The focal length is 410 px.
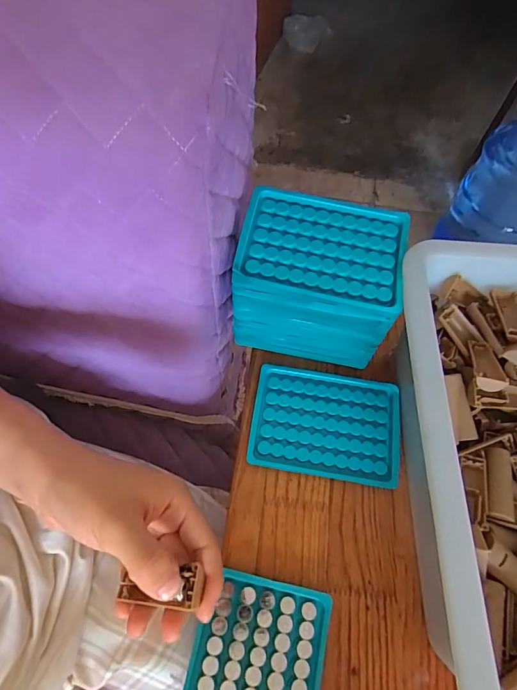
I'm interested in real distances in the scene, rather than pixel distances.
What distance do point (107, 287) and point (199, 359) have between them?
113 millimetres

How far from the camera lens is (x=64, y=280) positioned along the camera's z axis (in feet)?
1.018

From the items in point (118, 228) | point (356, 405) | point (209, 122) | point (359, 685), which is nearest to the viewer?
point (209, 122)

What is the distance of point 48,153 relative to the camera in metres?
0.231

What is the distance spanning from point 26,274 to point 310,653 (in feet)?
1.146

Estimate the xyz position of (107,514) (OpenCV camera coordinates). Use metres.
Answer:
(-0.077, 0.086, 0.208)

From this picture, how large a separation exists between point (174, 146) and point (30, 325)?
23.3 cm

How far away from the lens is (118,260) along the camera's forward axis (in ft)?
0.936

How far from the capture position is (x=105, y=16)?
228 millimetres

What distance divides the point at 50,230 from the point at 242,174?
160mm

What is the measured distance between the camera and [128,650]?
308 millimetres

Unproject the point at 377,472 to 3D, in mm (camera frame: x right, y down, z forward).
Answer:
(104, 111, 356)

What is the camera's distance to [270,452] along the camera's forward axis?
361mm

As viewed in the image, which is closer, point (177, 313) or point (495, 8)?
point (177, 313)

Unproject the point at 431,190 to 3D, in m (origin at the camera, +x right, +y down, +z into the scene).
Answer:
(0.517, -0.461, 1.220)

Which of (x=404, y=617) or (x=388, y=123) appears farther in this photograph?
(x=388, y=123)

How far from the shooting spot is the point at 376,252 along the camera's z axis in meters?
0.324

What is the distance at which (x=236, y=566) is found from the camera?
323 mm

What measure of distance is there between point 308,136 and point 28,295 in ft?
3.957

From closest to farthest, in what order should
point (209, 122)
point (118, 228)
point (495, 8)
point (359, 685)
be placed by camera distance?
point (209, 122)
point (118, 228)
point (359, 685)
point (495, 8)

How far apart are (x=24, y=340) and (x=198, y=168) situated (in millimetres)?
260

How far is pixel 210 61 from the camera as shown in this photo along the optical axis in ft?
0.714

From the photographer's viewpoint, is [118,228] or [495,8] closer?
[118,228]
